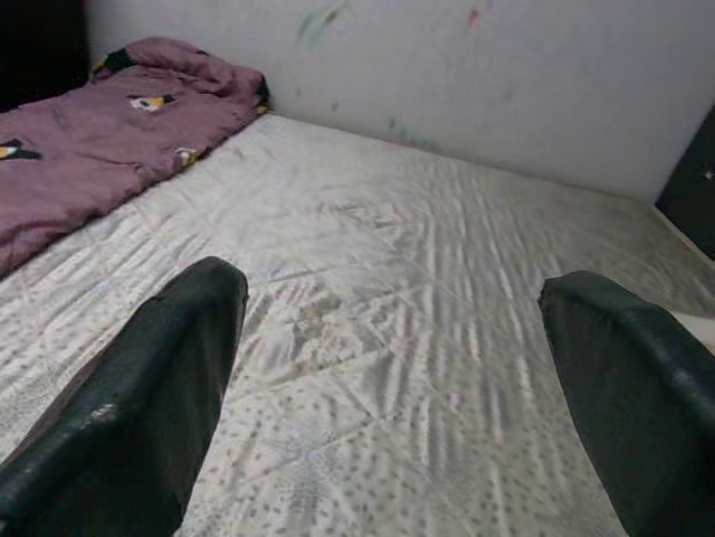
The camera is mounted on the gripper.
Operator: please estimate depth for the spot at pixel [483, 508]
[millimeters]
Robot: about 476 millimeters
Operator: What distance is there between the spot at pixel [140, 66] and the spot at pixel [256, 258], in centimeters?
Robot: about 96.4 centimeters
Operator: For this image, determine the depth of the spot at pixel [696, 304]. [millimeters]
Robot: about 952 millimeters
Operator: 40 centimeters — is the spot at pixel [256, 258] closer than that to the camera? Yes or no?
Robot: no
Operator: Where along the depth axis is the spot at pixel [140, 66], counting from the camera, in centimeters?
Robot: about 136.6 centimeters
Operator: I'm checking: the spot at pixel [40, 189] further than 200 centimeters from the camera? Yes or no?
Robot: no
